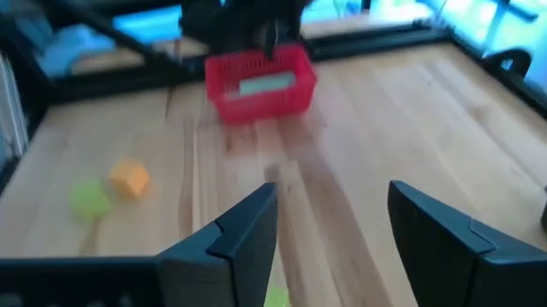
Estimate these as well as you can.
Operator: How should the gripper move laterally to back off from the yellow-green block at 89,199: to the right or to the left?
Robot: right
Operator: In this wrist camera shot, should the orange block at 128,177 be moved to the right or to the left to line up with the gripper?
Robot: right
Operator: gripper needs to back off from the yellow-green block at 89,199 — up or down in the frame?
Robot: up
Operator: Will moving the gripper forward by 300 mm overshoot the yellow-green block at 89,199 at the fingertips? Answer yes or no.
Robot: yes
